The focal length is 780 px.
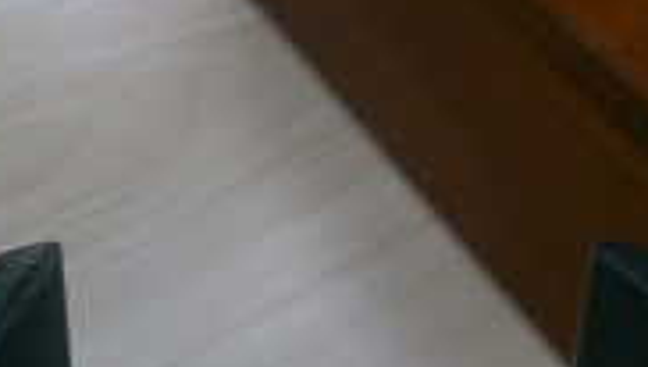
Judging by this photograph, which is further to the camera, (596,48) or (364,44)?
(364,44)

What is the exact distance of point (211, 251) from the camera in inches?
6.45

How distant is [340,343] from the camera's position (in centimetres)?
15.8

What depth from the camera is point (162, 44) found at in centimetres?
19.4

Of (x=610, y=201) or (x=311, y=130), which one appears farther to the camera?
(x=311, y=130)

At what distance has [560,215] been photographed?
0.151 m

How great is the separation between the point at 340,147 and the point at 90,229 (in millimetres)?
62

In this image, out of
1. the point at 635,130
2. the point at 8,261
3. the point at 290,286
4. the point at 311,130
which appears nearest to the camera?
the point at 8,261

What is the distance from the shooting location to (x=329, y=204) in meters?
0.177

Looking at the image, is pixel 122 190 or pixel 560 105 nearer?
pixel 560 105

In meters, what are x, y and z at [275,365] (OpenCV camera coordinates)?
(-0.010, 0.036, 0.152)

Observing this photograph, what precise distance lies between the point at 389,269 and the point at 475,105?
40 mm

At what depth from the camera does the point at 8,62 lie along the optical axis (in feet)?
0.594

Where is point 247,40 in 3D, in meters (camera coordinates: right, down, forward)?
(-0.020, -0.036, 0.200)

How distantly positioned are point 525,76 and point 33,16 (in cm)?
12.0

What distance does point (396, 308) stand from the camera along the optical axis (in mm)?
165

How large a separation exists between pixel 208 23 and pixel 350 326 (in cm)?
8.9

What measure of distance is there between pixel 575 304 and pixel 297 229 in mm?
59

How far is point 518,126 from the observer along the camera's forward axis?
0.151m

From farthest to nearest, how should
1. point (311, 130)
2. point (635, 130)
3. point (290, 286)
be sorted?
point (311, 130)
point (290, 286)
point (635, 130)

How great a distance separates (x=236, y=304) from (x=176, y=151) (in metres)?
0.040

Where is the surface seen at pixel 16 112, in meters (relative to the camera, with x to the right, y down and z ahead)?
(-0.071, -0.016, 0.174)

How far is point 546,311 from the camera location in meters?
0.164
